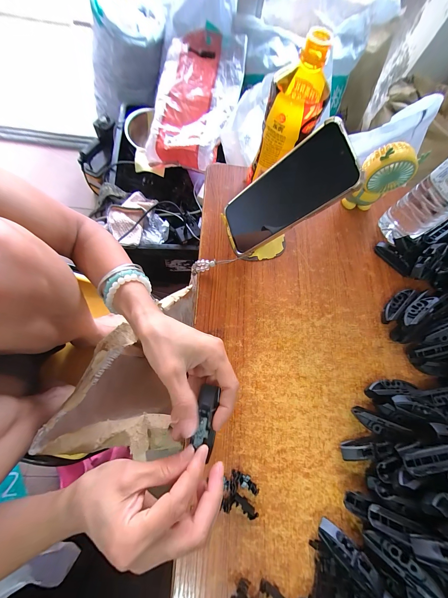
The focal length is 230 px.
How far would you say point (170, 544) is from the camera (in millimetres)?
164

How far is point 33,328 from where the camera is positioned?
0.765 feet

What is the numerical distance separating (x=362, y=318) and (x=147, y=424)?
0.349 m

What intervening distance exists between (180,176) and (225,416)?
2.700 feet

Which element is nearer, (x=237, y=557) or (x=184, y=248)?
(x=237, y=557)

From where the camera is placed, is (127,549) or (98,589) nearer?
(127,549)

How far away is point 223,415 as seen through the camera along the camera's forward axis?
206mm

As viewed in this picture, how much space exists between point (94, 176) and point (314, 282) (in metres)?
1.041

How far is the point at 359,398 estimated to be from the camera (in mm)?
315

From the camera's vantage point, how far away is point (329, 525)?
0.837 feet

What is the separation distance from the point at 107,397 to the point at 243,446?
0.858ft

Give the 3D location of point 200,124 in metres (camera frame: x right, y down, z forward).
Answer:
(-0.068, -0.515, 0.681)

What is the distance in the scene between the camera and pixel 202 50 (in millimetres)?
746

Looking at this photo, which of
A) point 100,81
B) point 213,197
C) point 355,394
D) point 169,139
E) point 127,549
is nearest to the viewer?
point 127,549

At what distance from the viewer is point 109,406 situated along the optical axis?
0.421 m

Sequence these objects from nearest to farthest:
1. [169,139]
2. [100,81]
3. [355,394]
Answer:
[355,394] < [169,139] < [100,81]

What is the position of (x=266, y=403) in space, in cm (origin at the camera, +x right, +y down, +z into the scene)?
(5.6, 13.6, 30.0)

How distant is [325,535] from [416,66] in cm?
174.3

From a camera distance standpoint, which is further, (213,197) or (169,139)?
(169,139)

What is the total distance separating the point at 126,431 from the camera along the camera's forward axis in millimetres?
310

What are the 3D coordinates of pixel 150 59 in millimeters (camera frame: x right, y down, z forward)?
(-273, -889, 858)

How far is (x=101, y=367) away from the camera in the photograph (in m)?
0.311

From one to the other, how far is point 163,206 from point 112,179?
183mm
